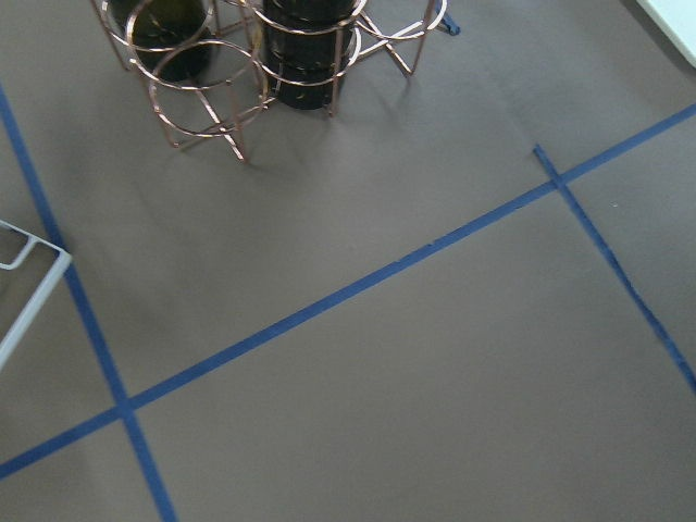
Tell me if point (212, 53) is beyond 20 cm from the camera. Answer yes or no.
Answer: Yes.
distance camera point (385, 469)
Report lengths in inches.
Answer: 14.7 in.
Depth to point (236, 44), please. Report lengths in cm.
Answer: Point (236, 44) sits about 46.4 cm away.
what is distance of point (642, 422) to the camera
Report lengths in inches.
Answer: 15.8 in from the camera.
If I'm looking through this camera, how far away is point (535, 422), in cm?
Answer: It's roughly 39.3 cm from the lens.
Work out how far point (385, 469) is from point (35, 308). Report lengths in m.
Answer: Estimated: 0.288 m.
